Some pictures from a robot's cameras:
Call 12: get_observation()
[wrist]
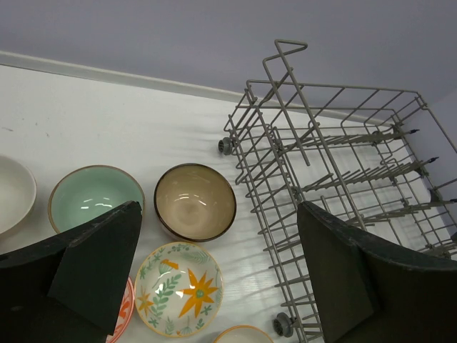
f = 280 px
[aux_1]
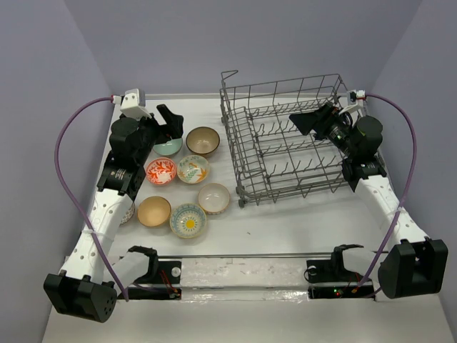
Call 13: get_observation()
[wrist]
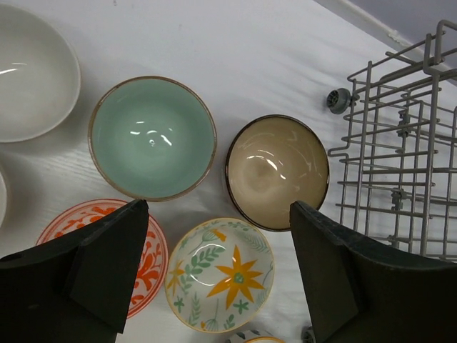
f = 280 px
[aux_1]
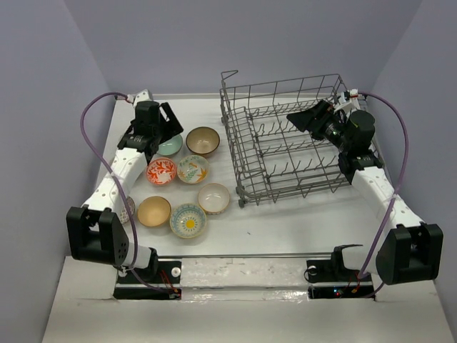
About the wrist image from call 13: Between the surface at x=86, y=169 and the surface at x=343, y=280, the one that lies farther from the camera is the surface at x=86, y=169.
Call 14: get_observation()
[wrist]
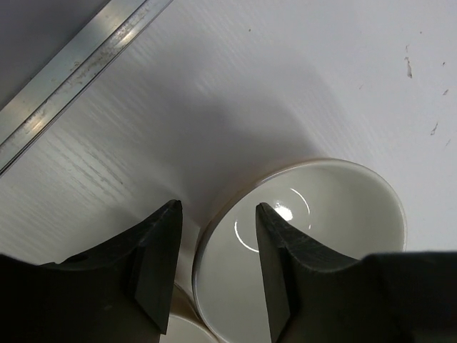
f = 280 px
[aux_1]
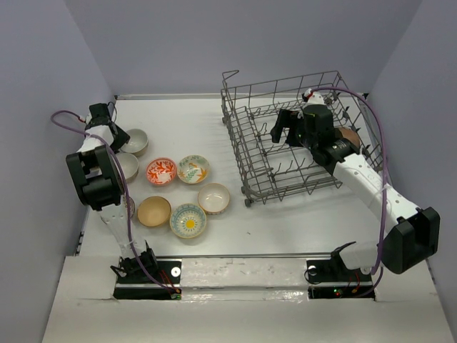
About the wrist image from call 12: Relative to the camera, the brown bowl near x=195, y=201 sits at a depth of 48 cm.
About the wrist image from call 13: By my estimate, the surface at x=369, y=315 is 7 cm from the camera.
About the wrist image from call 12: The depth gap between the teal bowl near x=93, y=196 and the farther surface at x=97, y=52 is 11 cm.
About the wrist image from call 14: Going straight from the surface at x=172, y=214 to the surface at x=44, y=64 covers 10 cm.
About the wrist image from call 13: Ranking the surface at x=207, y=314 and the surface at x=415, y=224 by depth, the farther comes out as the surface at x=415, y=224.
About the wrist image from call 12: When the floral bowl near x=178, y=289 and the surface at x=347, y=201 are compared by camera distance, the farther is the surface at x=347, y=201.
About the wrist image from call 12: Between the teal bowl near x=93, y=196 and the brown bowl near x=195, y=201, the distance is 16 cm.
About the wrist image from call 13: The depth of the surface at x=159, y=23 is 33 cm.
